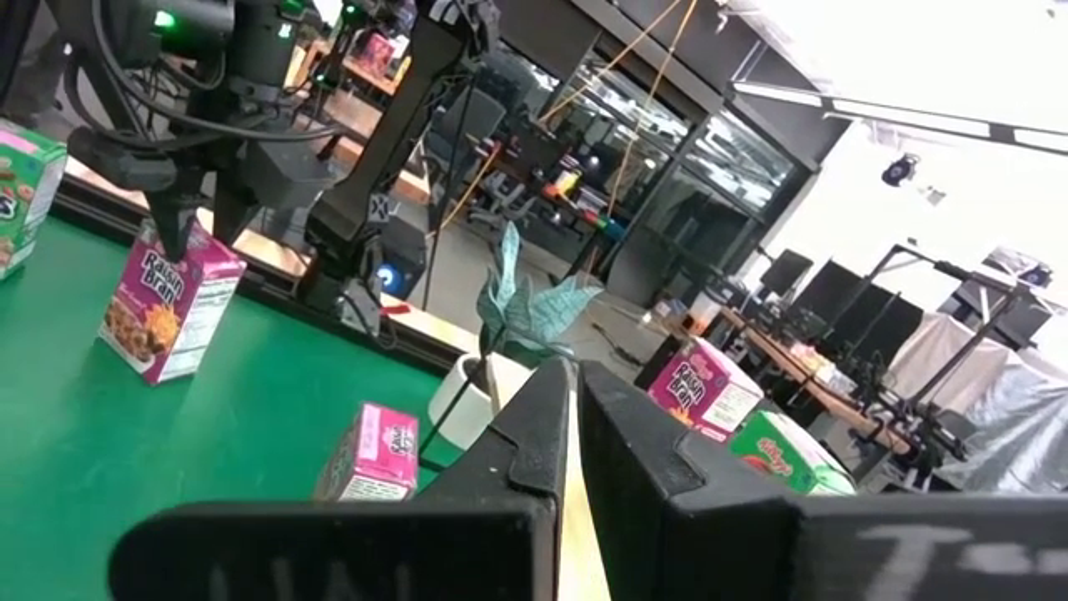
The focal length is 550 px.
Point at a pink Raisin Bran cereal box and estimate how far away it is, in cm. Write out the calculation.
Pixel: (172, 297)
Opposite edges: (138, 372), (201, 229)
Span in pixels = √((201 - 138)² + (372 - 229)²) = 156 px
Physical span ≈ 13.2 cm
Depth = focal length × physical span / span in pixels = 550 × 13.2 / 156 = 46.5 cm
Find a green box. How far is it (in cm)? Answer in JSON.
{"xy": [30, 152], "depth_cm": 42.7}
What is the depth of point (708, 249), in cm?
529.3
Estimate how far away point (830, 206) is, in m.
5.08
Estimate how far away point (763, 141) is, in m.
5.04
